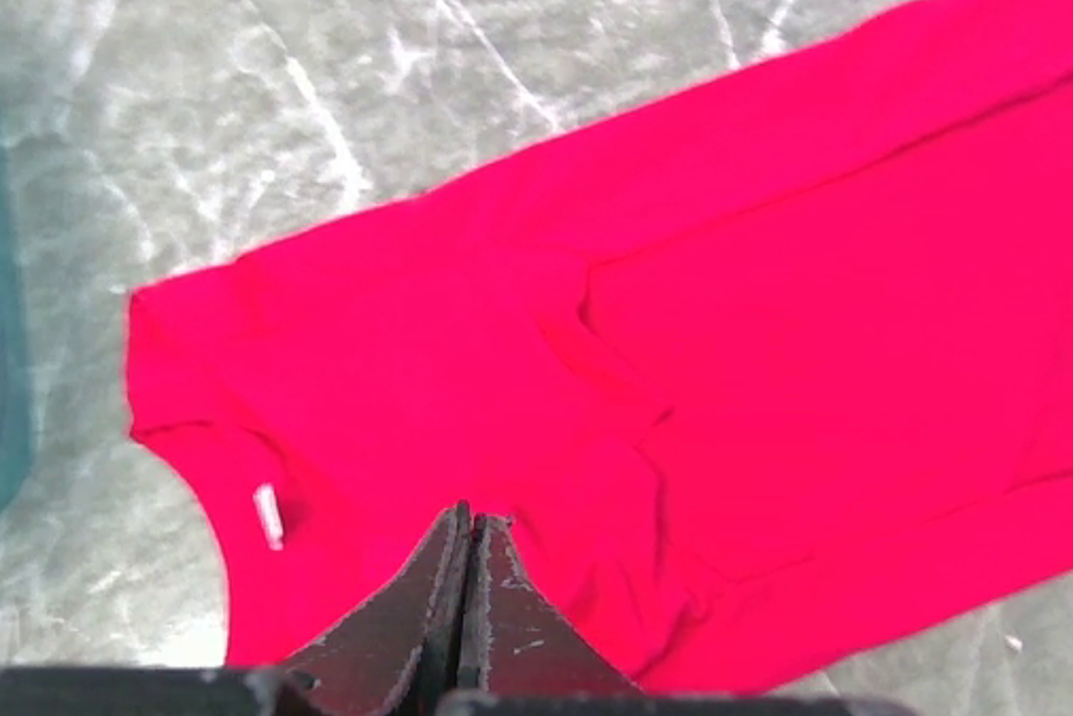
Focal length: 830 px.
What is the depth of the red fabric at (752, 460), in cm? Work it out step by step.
Real span ≈ 31.4 cm
Opposite edges: (623, 116), (827, 661)
Apparent span = sqrt((827 - 623)^2 + (661 - 116)^2) = 582 px
Depth = focal length * real span / apparent span = 830 * 31.4 / 582 = 44.8 cm
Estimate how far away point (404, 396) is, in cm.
42.5
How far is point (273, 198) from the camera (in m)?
0.47
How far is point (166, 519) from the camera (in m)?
0.42
